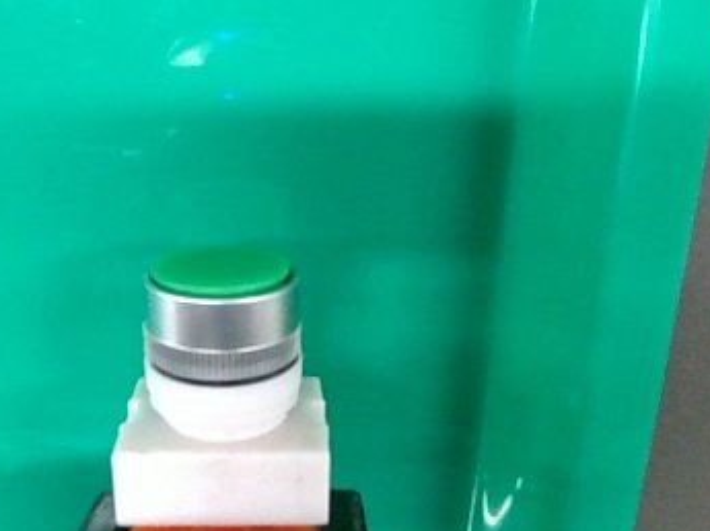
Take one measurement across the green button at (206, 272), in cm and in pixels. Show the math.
Real span ≈ 2.4 cm
Edges: (151, 272), (291, 272)
Span in the image = 291 - 151 = 140 px
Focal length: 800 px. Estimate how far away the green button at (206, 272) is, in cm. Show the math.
Depth = focal length × real span / span in the image = 800 × 2.4 / 140 = 13.7 cm
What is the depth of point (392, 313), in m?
0.17
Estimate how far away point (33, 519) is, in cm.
18.4
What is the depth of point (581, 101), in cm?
13.9
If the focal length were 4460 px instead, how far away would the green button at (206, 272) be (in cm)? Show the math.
Depth = focal length × real span / span in the image = 4460 × 2.4 / 140 = 76.5 cm
